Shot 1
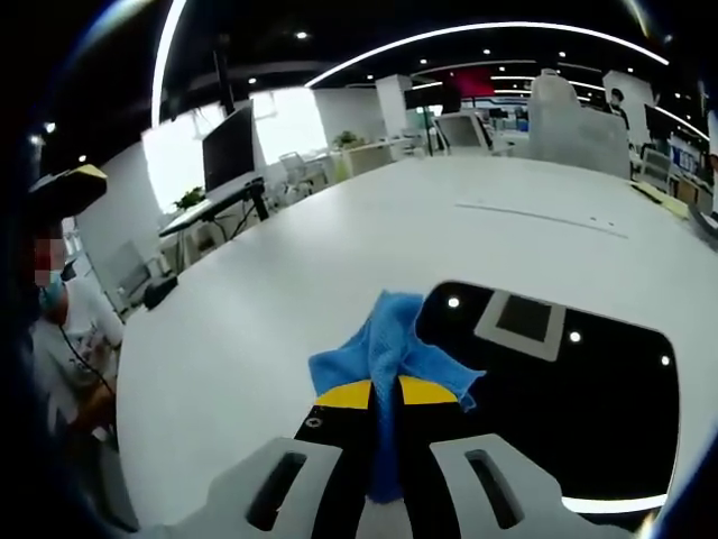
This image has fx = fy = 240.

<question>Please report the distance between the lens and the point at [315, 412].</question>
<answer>0.075 metres.</answer>
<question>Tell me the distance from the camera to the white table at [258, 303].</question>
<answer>0.240 metres.</answer>
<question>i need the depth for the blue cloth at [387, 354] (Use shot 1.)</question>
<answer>Maybe 0.119 metres.</answer>
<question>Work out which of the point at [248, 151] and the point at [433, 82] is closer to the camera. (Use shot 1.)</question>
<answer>Going with the point at [248, 151].</answer>
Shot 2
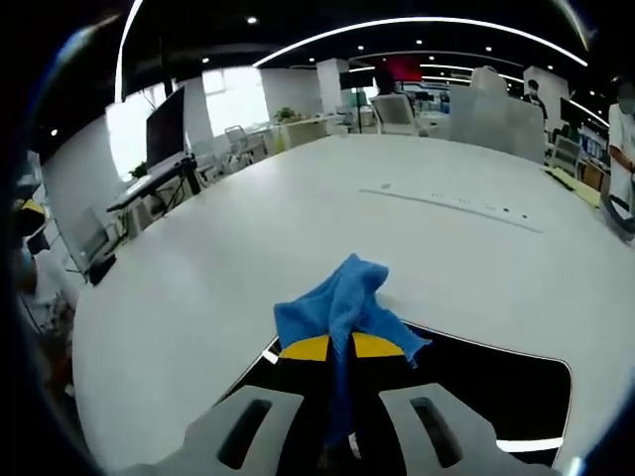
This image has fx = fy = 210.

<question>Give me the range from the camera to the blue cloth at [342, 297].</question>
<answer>Its depth is about 0.127 metres.</answer>
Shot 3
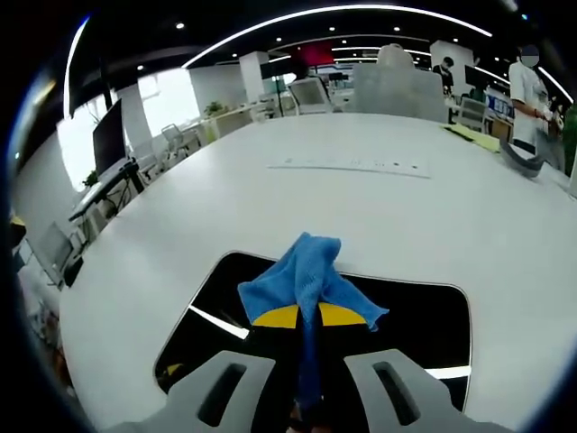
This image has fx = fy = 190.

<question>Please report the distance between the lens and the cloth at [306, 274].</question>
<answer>0.122 metres.</answer>
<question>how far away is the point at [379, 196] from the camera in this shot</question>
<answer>About 0.228 metres.</answer>
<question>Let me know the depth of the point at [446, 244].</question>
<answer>The camera is 0.150 metres from the point at [446, 244].</answer>
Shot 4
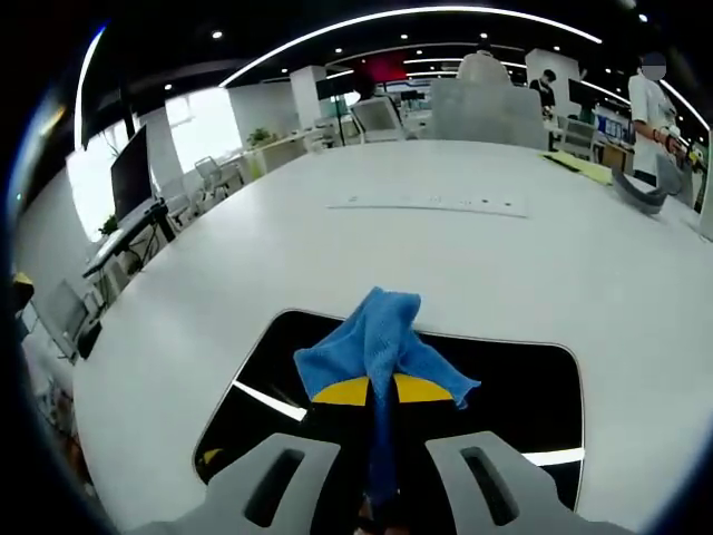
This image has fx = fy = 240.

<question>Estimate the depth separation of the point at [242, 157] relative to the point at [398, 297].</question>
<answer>About 3.213 metres further away.</answer>
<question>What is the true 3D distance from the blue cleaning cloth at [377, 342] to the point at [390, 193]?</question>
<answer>It's about 0.293 metres.</answer>
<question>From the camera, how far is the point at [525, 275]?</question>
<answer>Around 0.178 metres.</answer>
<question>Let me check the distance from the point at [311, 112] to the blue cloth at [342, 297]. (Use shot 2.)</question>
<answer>approx 6.530 metres</answer>
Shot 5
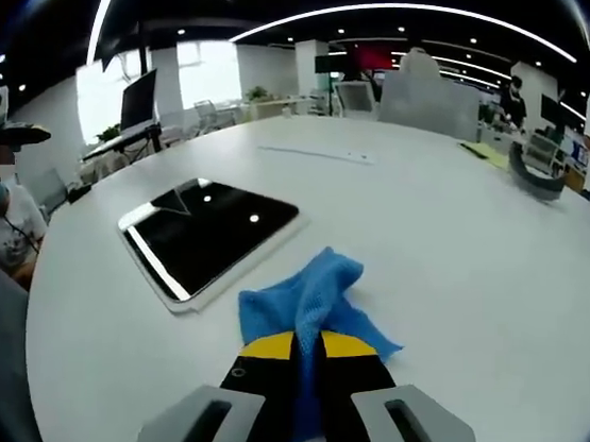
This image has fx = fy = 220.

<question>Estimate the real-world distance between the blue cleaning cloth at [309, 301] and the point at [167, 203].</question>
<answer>Best guess: 0.269 metres.</answer>
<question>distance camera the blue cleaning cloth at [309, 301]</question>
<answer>Maybe 0.116 metres.</answer>
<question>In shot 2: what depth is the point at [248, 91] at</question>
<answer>Estimated at 3.766 metres.</answer>
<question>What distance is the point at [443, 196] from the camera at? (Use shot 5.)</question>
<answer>Around 0.265 metres.</answer>
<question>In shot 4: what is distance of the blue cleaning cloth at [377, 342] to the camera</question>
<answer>It's about 0.122 metres away.</answer>
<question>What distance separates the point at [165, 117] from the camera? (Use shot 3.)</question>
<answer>About 3.217 metres.</answer>
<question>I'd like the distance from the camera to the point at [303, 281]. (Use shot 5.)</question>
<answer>The depth is 0.135 metres.</answer>
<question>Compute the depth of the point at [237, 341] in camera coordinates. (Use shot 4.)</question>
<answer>Depth: 0.173 metres.</answer>
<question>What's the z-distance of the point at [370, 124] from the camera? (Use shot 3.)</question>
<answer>The depth is 0.545 metres.</answer>
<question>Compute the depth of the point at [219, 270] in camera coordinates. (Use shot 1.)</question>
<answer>Roughly 0.361 metres.</answer>
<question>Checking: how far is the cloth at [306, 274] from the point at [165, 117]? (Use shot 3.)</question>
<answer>The distance is about 5.191 metres.</answer>
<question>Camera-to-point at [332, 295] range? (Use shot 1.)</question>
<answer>Roughly 0.225 metres.</answer>
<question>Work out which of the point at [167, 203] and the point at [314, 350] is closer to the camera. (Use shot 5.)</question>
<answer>I'd say the point at [314, 350].</answer>
